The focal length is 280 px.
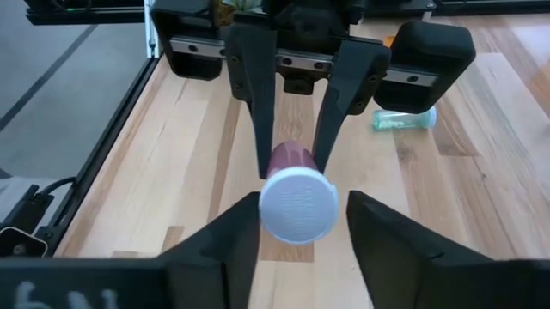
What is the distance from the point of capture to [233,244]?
6.7 cm

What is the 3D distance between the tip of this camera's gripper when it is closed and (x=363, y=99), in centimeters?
9.6

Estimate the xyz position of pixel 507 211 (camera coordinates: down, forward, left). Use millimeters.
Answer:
(50, 247, -205)

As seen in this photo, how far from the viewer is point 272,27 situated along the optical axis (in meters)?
0.160

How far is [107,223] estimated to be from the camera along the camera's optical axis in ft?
0.860

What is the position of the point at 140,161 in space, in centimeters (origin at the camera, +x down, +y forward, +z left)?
(0.6, 30.5, 15.2)

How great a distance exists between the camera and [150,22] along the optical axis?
0.413m

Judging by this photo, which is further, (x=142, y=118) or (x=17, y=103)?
(x=17, y=103)

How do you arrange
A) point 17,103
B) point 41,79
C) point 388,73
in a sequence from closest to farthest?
1. point 388,73
2. point 17,103
3. point 41,79

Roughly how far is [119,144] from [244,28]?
0.248m

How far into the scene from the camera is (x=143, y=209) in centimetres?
26.9

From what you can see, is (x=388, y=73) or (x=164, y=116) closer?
(x=388, y=73)

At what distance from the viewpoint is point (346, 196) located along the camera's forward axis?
26.5 cm

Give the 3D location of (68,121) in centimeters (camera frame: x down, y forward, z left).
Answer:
(-19.8, 156.4, 119.4)

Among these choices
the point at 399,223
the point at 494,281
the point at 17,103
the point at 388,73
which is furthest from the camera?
the point at 17,103

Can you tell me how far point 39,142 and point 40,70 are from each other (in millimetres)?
747

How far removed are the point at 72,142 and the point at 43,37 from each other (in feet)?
4.360

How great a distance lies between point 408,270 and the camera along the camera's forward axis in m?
0.063

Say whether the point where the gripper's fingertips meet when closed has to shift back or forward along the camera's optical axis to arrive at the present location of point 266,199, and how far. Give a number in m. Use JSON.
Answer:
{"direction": "back", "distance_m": 0.018}

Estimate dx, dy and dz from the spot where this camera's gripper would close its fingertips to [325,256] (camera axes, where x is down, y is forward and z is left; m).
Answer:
(0.065, 0.124, -0.029)

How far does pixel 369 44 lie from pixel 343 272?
17.2cm

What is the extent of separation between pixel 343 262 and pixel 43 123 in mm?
1950

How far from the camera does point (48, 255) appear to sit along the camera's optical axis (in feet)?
0.792

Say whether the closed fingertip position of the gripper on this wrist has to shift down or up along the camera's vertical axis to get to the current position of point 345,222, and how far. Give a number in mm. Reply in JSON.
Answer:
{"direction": "down", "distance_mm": 41}

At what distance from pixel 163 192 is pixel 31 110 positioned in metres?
1.954

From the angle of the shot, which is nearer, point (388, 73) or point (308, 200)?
point (308, 200)

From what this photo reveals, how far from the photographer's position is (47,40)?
6.973ft
